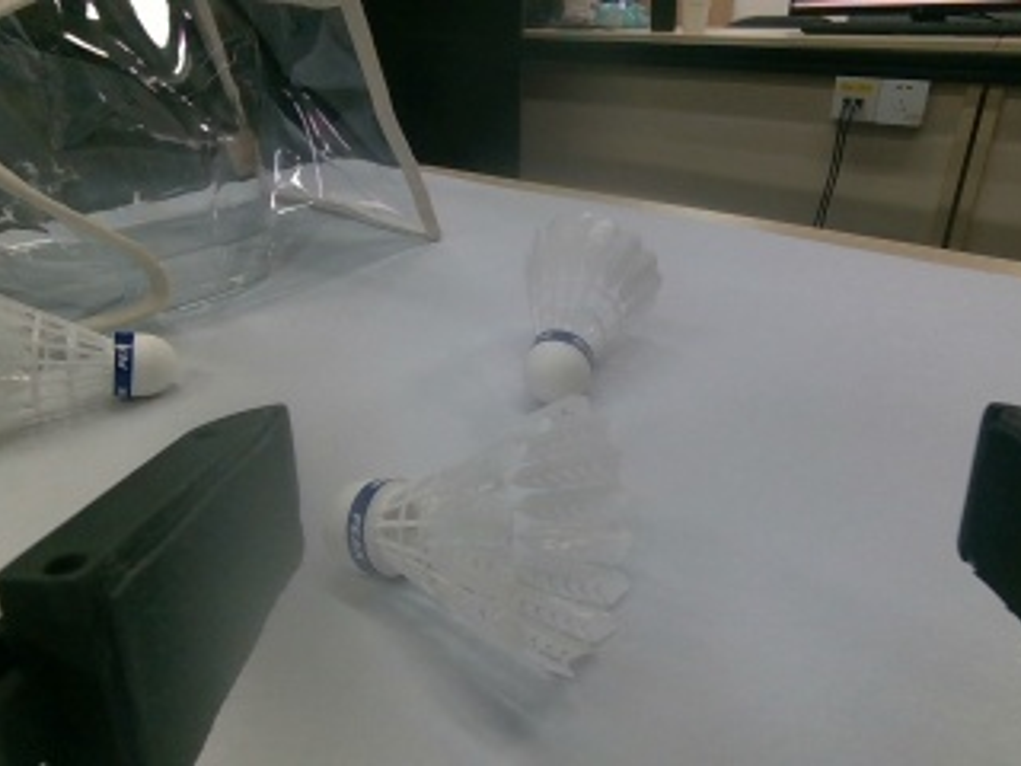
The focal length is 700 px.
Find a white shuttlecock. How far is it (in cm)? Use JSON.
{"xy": [505, 534], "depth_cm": 15.6}
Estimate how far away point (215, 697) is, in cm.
7.0
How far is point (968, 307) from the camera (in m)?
0.35
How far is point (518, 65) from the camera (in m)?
1.36
